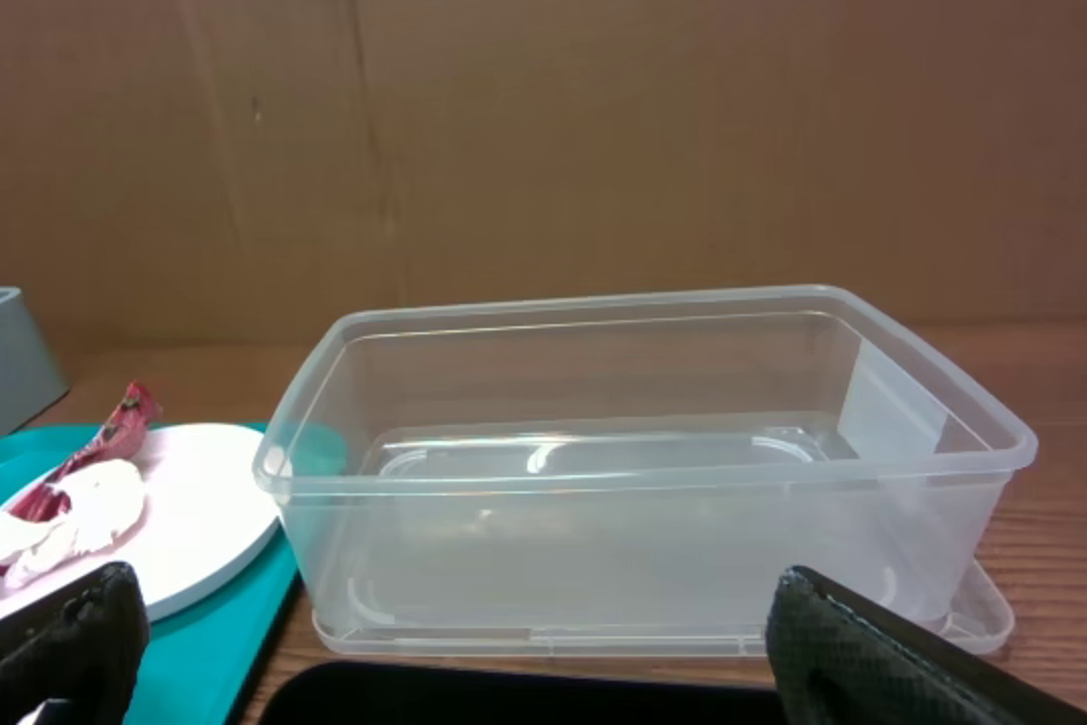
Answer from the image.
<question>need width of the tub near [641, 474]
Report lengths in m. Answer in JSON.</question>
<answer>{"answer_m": 0.293}</answer>
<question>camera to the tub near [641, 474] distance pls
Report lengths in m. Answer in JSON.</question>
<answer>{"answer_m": 0.252}</answer>
